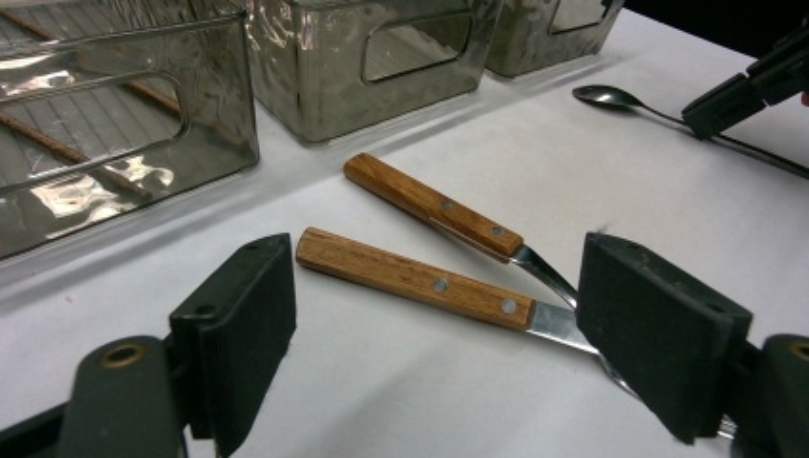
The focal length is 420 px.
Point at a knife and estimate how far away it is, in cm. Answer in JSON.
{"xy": [439, 210], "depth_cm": 18.9}
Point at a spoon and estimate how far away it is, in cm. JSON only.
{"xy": [601, 96], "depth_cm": 31.5}
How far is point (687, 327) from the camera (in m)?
0.07
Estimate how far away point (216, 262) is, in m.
0.17
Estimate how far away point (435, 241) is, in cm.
19.7
